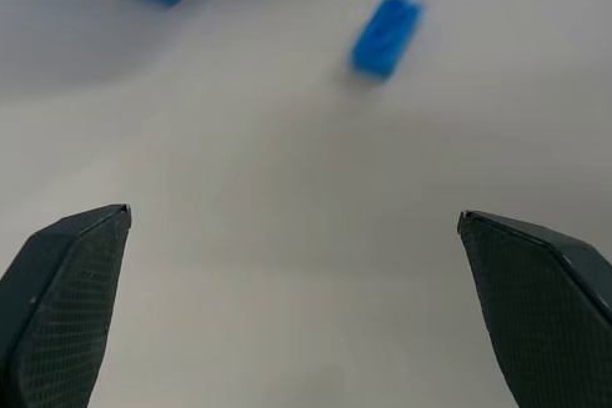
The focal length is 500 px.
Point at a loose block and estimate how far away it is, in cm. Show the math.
Location: (387, 34)
Opposite edges: (366, 25), (406, 47)
Apparent size = sqrt((406 - 366)^2 + (47 - 25)^2) = 46 px
True size: about 1.8 cm
Depth = focal length * true size / apparent size = 500 * 1.8 / 46 = 19.6 cm
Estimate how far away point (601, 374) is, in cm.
6.1
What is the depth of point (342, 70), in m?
0.192
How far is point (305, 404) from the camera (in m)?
0.116
